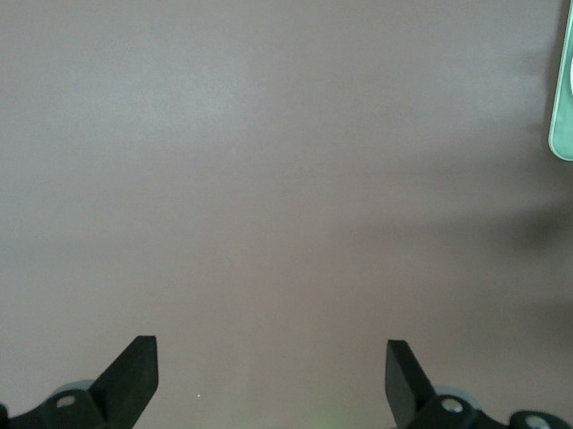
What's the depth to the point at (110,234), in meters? 0.625 m
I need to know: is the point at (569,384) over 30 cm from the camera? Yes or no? yes
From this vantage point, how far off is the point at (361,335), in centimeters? 63.7 cm
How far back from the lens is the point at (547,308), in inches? 24.0 in
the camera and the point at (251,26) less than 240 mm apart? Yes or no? no
